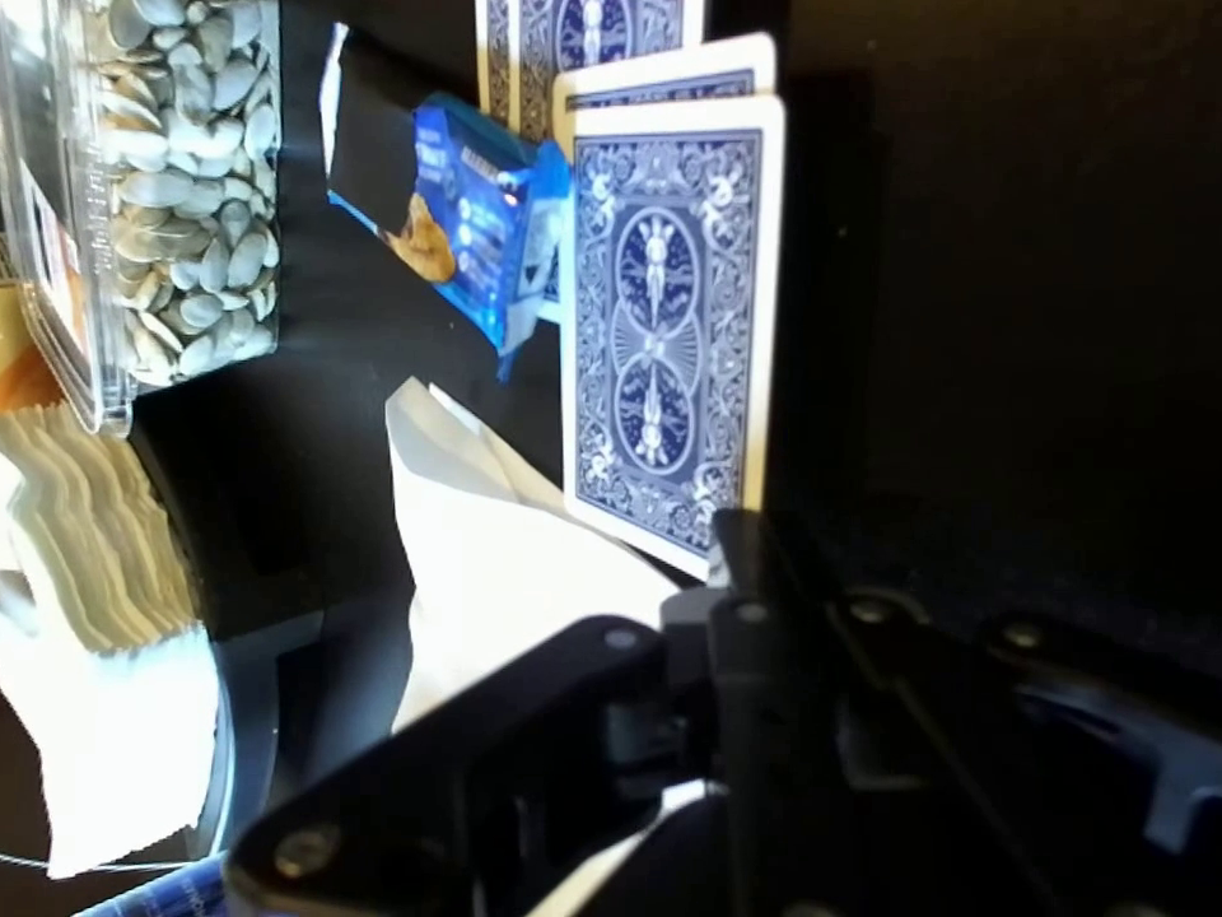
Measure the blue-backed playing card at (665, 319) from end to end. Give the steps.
Real size: about 9.2 cm
Opposite edges: (652, 554), (678, 101)
Size in pixels = sqrt((678 - 652)^2 + (554 - 101)^2) = 454 px
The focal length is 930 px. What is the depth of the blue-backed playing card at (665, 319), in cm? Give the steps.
Distance = focal length * real size / size in pixels = 930 * 9.2 / 454 = 18.8 cm
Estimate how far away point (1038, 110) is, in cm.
13.7
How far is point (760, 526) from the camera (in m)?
0.158
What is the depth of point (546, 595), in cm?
24.0
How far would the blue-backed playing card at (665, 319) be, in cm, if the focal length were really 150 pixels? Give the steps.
Distance = focal length * real size / size in pixels = 150 * 9.2 / 454 = 3.0 cm
